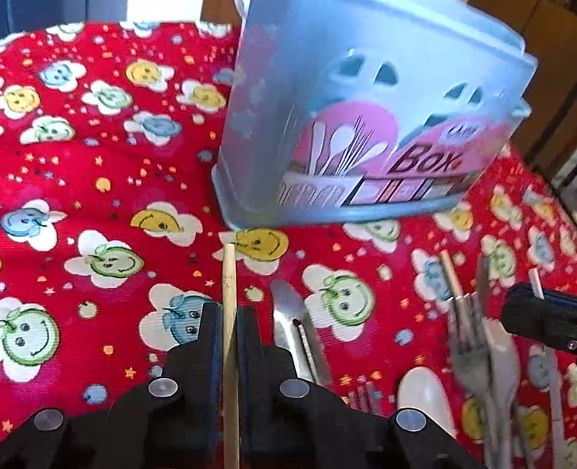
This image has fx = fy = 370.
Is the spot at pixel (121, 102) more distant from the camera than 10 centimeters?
yes

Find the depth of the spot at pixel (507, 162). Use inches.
approximately 14.5 inches

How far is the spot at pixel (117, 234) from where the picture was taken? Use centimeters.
approximately 17.8 centimeters

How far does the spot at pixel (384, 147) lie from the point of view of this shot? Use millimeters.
approximately 170 millimeters

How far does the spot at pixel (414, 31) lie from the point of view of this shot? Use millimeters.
approximately 122 millimeters

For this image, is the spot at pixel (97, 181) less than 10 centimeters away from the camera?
no

